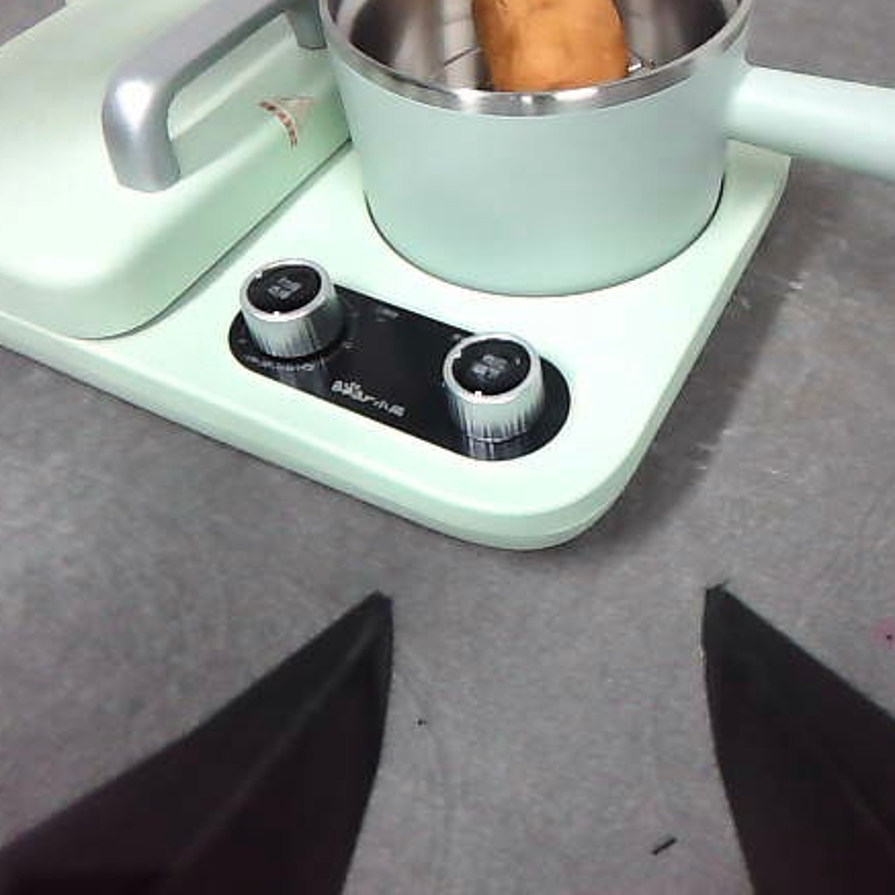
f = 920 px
[request] Moving the orange-brown potato horizontally to reach the lid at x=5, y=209: right or left?
[reply] left
[request] In the image, should the orange-brown potato move up or down to reach the lid?
[reply] down
